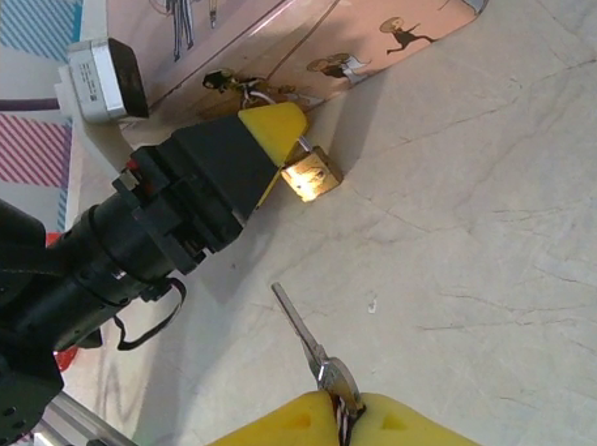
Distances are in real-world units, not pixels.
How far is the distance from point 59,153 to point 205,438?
50.1 centimetres

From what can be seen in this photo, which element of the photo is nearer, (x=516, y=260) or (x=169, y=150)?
(x=516, y=260)

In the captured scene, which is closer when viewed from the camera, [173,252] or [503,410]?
[503,410]

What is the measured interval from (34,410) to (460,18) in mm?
305

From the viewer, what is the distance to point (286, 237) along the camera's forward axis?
0.342 meters

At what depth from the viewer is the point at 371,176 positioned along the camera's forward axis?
0.290 meters

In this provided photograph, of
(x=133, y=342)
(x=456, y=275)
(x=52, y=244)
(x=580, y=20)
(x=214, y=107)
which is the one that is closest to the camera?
(x=580, y=20)

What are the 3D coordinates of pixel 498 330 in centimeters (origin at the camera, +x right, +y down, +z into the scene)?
(9.1, 4.9, 22.6)

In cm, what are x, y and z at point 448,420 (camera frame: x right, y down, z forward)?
(7.3, 9.6, 24.2)

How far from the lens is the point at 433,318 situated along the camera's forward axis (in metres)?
0.253

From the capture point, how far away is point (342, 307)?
0.982 feet

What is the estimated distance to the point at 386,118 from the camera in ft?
0.938

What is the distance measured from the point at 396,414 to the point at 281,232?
0.881 ft

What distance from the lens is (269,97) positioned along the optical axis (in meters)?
0.298

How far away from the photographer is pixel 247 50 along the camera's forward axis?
255mm

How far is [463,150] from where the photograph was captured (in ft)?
0.812

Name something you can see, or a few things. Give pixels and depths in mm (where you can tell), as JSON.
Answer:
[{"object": "padlock", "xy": [311, 175], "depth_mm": 301}, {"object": "key", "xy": [303, 331]}, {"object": "desk", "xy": [576, 244], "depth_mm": 203}]

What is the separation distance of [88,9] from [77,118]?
1.579 ft
